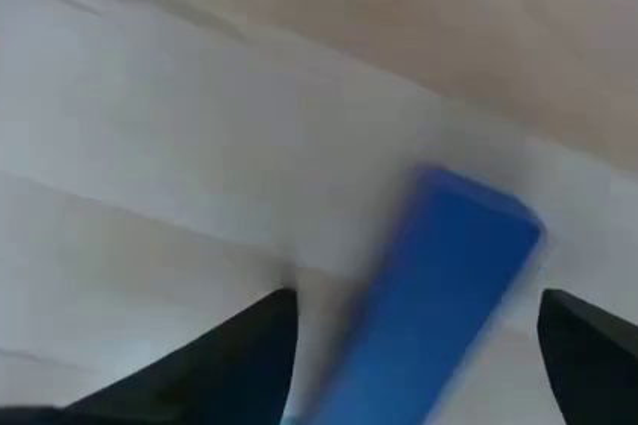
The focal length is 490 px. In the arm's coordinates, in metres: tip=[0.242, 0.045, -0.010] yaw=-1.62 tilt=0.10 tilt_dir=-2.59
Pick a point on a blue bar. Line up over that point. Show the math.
Blue bar: pixel (422, 324)
Spot straight below the gripper: (418, 310)
Offset right in the picture ~ 0.001 m
Offset up in the picture ~ -0.002 m
Picture right, in the arm's axes = (cos(yaw), sin(yaw)) = (cos(-1.62), sin(-1.62)) = (-0.049, -0.999)
Picture up, in the arm's axes = (-sin(yaw), cos(yaw)) = (0.999, -0.049)
Move = offset right * picture right + offset up * picture up = 0.001 * (-0.049, -0.999) + (-0.002) * (0.999, -0.049) = (-0.002, -0.001) m
New position = tip + move = (0.242, 0.045) + (-0.002, -0.001) = (0.240, 0.044) m
Length of the move = sqrt((-0.002)**2 + (-0.001)**2) = 0.002 m
Lined up before the move (within 0.02 m)? 0.002 < 0.02, so yes
